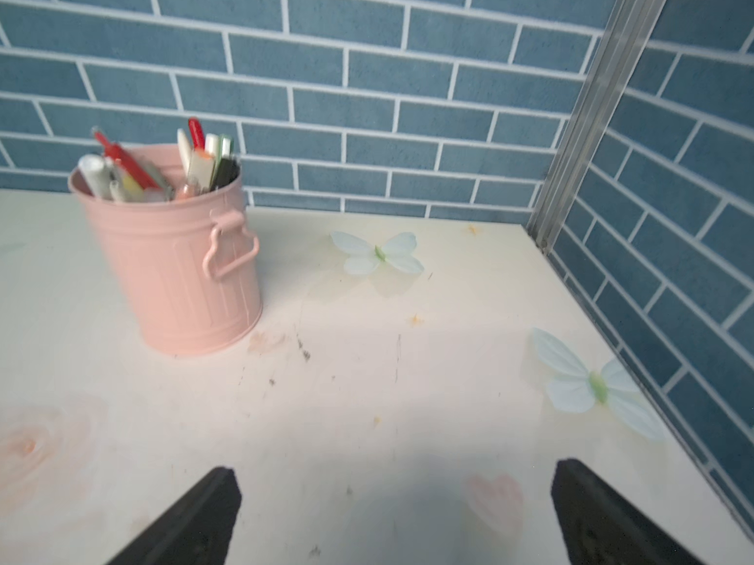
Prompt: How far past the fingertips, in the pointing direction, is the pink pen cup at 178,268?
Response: 5.0 in along the approach axis.

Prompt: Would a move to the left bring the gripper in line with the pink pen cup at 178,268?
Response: yes

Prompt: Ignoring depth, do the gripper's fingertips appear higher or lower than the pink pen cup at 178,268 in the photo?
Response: The gripper's fingertips are lower in the photo.

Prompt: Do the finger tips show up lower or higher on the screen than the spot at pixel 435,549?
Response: In the image, the finger tips appear higher than the spot at pixel 435,549.

